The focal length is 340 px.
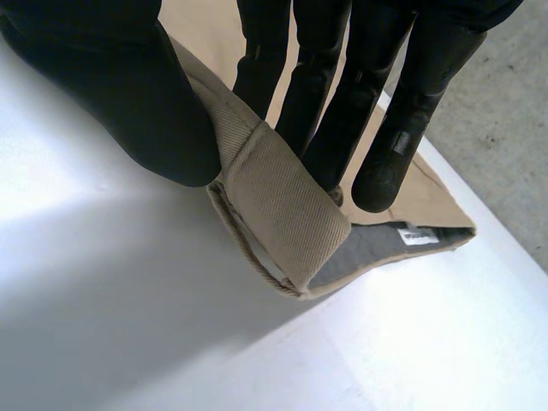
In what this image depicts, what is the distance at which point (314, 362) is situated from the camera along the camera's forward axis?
0.567 ft

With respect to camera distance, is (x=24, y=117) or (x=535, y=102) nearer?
(x=24, y=117)

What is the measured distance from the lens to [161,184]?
0.588ft

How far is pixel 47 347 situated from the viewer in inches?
4.43

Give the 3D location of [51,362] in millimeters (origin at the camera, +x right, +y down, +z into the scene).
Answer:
(-73, 53, 111)

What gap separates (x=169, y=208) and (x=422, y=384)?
18.8 cm

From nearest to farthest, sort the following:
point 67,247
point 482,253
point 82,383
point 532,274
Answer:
point 82,383 < point 67,247 < point 482,253 < point 532,274

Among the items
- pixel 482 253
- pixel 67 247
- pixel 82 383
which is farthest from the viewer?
pixel 482 253

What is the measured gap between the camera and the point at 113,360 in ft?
0.40

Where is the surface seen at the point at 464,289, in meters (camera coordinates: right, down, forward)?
(0.189, 0.085, 0.327)

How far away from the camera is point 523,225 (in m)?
0.58

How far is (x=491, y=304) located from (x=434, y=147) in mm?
373

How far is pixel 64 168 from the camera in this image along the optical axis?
15.4 cm

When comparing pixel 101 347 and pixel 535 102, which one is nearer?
pixel 101 347

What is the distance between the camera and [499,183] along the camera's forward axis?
58.7 centimetres

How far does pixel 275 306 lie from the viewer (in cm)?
18.0

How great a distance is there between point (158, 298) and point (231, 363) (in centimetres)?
4.3

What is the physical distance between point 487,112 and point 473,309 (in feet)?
1.36

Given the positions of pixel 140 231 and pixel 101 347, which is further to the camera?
pixel 140 231

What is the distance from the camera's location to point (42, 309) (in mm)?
118

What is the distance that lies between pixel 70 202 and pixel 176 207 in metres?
0.05

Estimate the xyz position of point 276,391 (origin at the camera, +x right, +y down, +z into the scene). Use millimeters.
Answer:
(2, 85, 151)

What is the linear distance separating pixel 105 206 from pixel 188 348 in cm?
7.4
